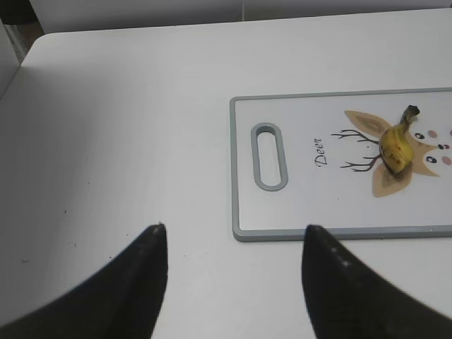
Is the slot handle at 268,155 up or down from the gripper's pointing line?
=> down
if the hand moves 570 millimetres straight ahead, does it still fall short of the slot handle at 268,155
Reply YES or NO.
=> NO
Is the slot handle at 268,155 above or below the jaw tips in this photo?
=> above
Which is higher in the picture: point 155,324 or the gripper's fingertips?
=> the gripper's fingertips
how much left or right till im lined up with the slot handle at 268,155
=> right by 47 millimetres
